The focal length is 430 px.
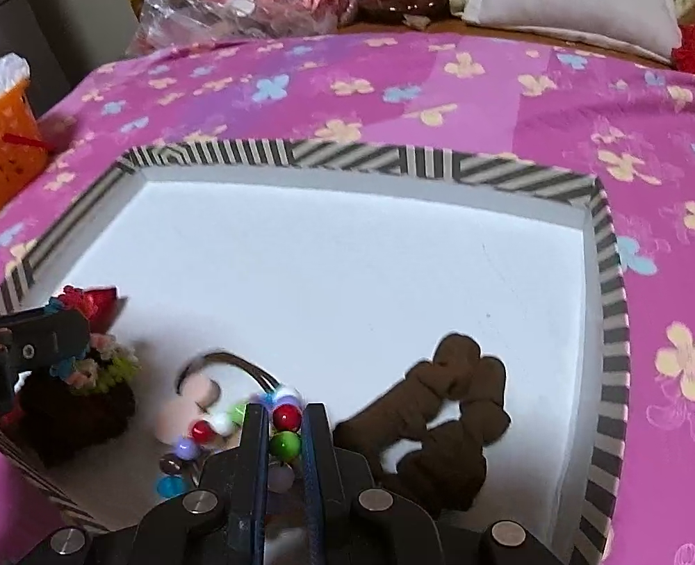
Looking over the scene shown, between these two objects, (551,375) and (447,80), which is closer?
(551,375)

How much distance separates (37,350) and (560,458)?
0.199 metres

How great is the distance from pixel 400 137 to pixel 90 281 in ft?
0.768

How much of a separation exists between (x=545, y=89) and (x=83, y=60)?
5.228 ft

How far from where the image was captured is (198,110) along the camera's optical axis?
1.389 ft

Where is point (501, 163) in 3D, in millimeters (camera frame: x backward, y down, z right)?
(-210, -62, 82)

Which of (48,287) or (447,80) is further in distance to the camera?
(447,80)

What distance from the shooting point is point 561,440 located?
5.70 inches

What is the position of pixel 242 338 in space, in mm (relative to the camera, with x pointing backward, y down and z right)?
(-199, 27, -50)

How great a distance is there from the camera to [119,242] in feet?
0.892

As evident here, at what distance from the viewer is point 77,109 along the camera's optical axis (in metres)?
0.508

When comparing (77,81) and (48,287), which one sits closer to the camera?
(48,287)

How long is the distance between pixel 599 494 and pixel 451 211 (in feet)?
0.552

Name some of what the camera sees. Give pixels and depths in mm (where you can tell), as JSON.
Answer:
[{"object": "bead bracelet", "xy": [285, 441]}, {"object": "tray", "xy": [611, 301], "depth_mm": 152}, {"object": "brown scrunchie", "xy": [445, 426], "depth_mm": 136}]

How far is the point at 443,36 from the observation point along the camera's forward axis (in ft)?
1.573

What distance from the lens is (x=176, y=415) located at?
0.559 feet

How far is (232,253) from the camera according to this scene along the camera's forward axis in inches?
9.51

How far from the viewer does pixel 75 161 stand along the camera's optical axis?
410 mm
